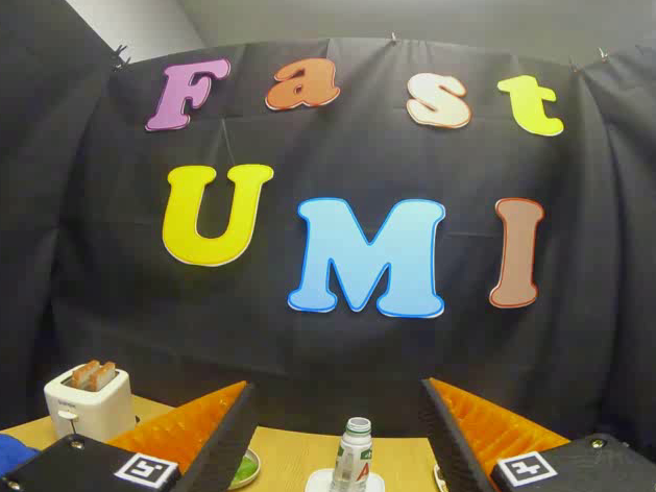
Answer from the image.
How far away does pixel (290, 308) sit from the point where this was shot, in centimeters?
59.8 centimeters
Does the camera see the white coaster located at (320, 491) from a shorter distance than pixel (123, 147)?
yes
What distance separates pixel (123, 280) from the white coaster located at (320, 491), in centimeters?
60.5 centimeters
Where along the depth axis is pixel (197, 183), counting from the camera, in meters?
0.638 meters
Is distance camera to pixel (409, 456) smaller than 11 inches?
no
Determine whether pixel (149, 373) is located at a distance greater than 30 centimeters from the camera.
yes
